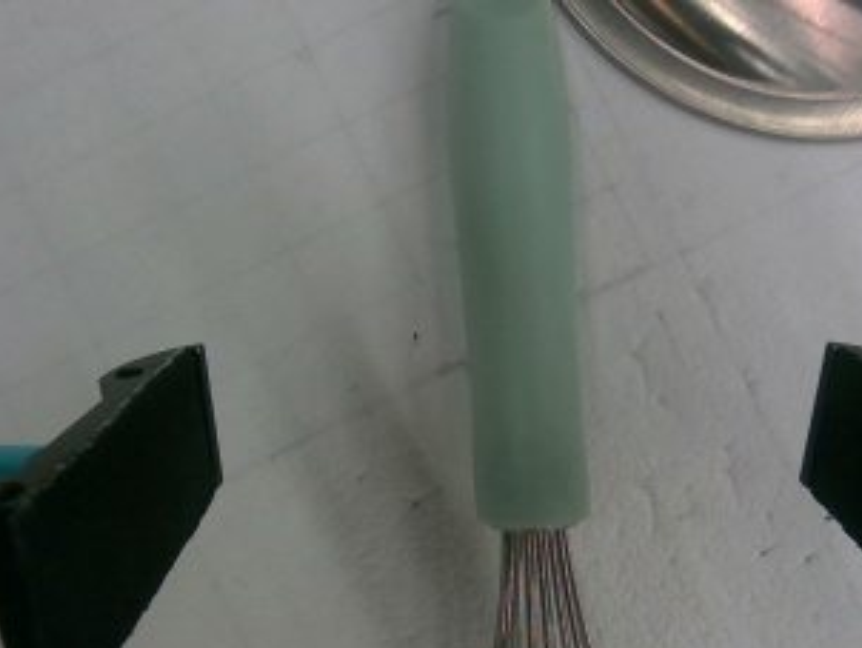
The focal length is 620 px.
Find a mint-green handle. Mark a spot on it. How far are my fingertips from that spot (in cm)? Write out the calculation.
Where the fingertips would meet: at (491, 378), depth: about 11.2 cm
Mint-green handle: at (512, 152), depth: about 11.7 cm
Ahead = object depth - fingertip depth = 11.7 - 11.2 = 0.5 cm
Right of the fingertips: about 0.4 cm
Down from the fingertips: about -4.2 cm
Straight-line distance = sqrt(ahead^2 + right^2 + down^2) = sqrt(0.5^2 + 0.4^2 + (-4.2)^2) = 4.2 cm
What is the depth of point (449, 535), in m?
0.138
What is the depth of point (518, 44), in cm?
11.9
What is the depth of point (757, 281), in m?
0.140
